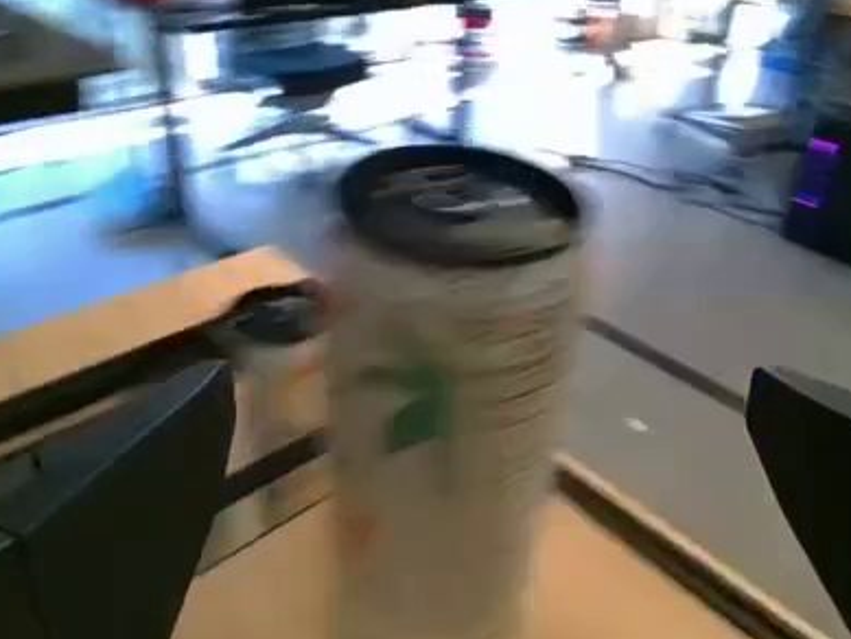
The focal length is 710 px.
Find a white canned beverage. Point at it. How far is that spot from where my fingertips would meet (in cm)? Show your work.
Where the fingertips would meet: pixel (511, 389), depth: about 10.9 cm
White canned beverage: pixel (456, 279), depth: about 15.8 cm
Ahead = object depth - fingertip depth = 15.8 - 10.9 = 4.9 cm
Right of the fingertips: about -0.8 cm
Down from the fingertips: about -1.6 cm
Straight-line distance = sqrt(ahead^2 + right^2 + down^2) = sqrt(4.9^2 + (-0.8)^2 + (-1.6)^2) = 5.2 cm
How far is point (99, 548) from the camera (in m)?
0.070
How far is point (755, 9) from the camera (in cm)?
334.8
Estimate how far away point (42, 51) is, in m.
0.820
